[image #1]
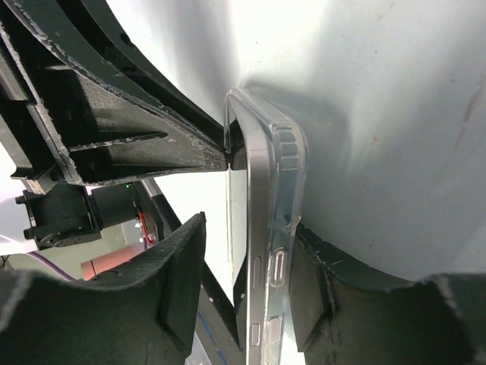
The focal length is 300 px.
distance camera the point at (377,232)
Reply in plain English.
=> Looks like 10.7 cm.
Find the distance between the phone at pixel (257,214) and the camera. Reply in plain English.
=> 10.0 cm, roughly.
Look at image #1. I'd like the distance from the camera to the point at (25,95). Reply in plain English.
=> It's 13.0 cm away.
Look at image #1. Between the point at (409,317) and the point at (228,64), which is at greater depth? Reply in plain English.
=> The point at (228,64) is farther.
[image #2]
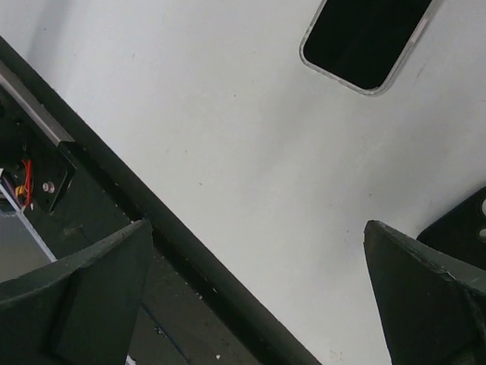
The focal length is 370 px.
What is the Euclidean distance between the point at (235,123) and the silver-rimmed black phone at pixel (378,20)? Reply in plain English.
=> It's about 13.8 cm.
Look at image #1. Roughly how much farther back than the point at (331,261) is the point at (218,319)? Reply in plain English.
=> Around 21.6 cm deeper.
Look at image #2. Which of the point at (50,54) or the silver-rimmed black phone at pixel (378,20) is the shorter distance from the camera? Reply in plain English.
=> That would be the silver-rimmed black phone at pixel (378,20).
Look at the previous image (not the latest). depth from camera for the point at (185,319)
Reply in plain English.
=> The depth is 9.6 cm.
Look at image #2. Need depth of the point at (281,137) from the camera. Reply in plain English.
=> 30.1 cm or so.
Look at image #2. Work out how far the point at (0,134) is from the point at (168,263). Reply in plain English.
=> ~25.4 cm
